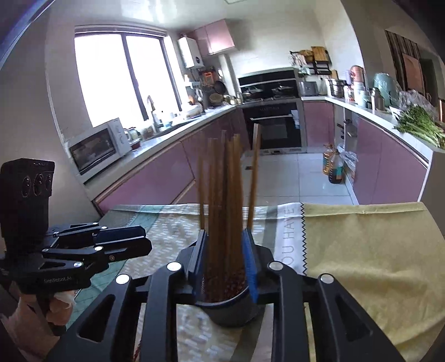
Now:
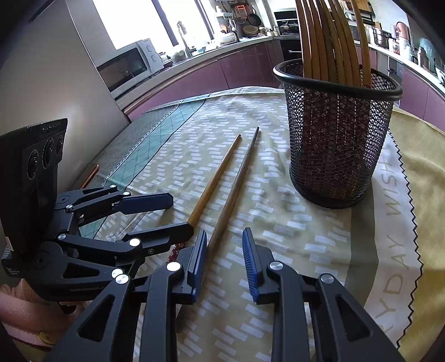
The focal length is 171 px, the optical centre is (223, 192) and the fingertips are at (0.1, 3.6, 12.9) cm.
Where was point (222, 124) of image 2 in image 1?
[167, 250]
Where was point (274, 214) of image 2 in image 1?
[192, 330]
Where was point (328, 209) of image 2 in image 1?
[225, 328]
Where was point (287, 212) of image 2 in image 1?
[199, 329]
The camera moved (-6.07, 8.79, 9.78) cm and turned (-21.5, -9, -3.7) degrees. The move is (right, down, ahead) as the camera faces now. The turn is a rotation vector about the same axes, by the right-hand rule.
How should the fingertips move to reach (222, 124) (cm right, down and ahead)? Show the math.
In image 1: (167, 250)
Lens distortion: too large to triangulate
Depth by eye ≈ 24.9 cm
Right of the camera ≈ -0.2 cm
Down from the camera ≈ -10.4 cm
From the fingertips = (right, down, depth) - fingertips = (-0.2, -10.4, 24.9) - (0.1, 3.6, 12.9) = (-0.3, -14.0, 12.0) cm
Between the fingers? no
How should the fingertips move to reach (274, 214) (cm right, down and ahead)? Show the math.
In image 1: (192, 330)
Lens distortion: too large to triangulate
Depth by eye ≈ 13.3 cm
Right of the camera = (x - centre x) · depth / focal length = (274 - 223) · 13.3 / 171 = 4.0 cm
Down from the camera = (y - centre y) · depth / focal length = (214 - 192) · 13.3 / 171 = 1.7 cm
From the fingertips = (right, down, depth) - fingertips = (4.0, 1.7, 13.3) - (0.1, 3.6, 12.9) = (3.9, -1.9, 0.4) cm
Between the fingers? maybe
